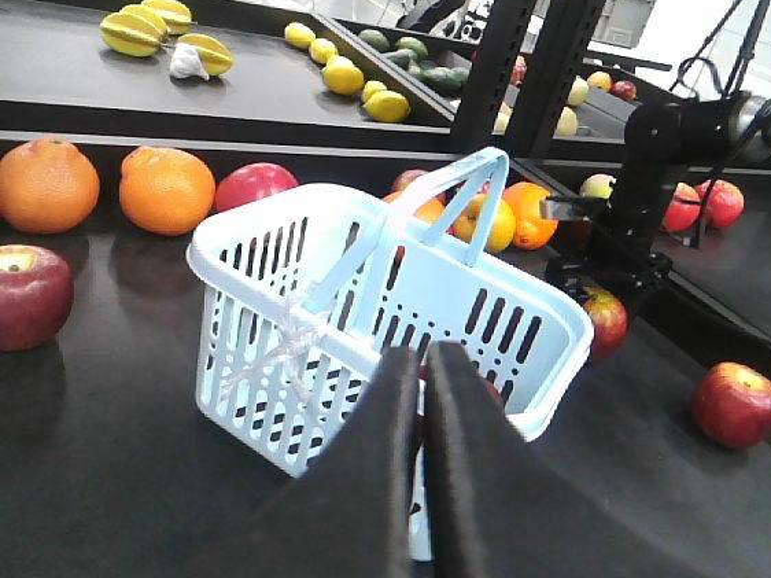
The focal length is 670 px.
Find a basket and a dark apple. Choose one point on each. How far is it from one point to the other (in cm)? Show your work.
Basket: at (331, 235), depth ≈ 59.8 cm
Dark apple: at (34, 275), depth ≈ 50.8 cm
Gap across the image ≈ 20.9 cm
Depth gap = 59.8 - 50.8 = 9.0 cm
Distance = sqrt(gap across the image^2 + depth gap^2) = sqrt(20.9^2 + 9.0^2) = 22.8 cm
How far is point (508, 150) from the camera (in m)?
1.167
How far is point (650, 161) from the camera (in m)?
0.632
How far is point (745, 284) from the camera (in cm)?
108.2
